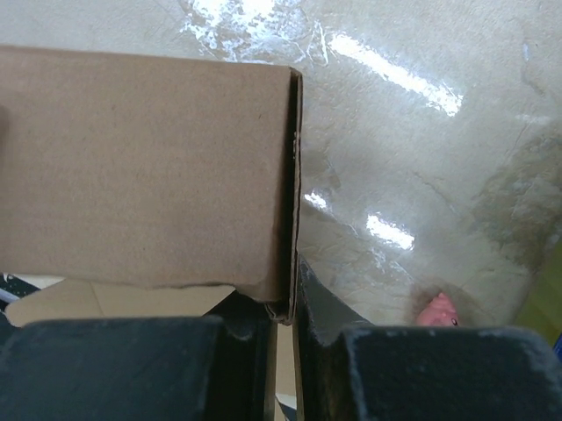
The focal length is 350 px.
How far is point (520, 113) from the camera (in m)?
0.204
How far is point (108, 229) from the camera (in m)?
0.079
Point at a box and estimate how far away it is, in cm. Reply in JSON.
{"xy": [151, 175], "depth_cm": 8.0}
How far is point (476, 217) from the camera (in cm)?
23.0
